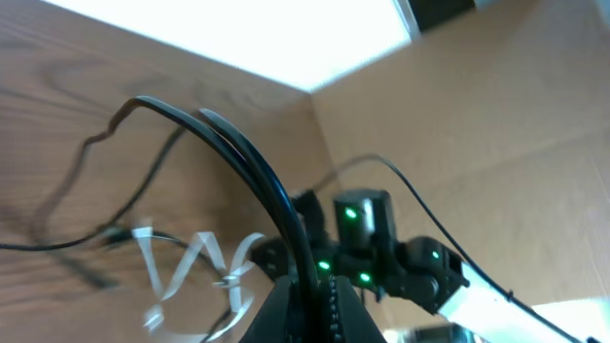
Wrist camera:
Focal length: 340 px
[request] Okay, point x=155, y=242 versus point x=369, y=73: which one's closer to the camera?
[reply] point x=155, y=242
[request] need distance point x=606, y=122 to point x=384, y=233
Measure in centimeters. Just the number.
[reply] 78.0
[request] Range to point x=606, y=122, in centimeters? Just the number.
[reply] 79.0
[request] Where along the depth axis is point x=246, y=119, counting from the camera, in centimeters? Just the number.
[reply] 73.0
[request] how far away is point x=328, y=142 from the camera in this shot
Measure in centimeters. Just the number.
[reply] 110.5
[request] What is the distance between the camera and point x=384, y=233, in centimeters? Just the number.
[reply] 39.6
[request] Please determine how far apart point x=328, y=142 and point x=439, y=273 are. Measure in centimeters. Just the number.
[reply] 76.6
[request] How far apart, point to point, are point x=246, y=119 and point x=155, y=242, in centimeters? Just the number.
[reply] 36.3
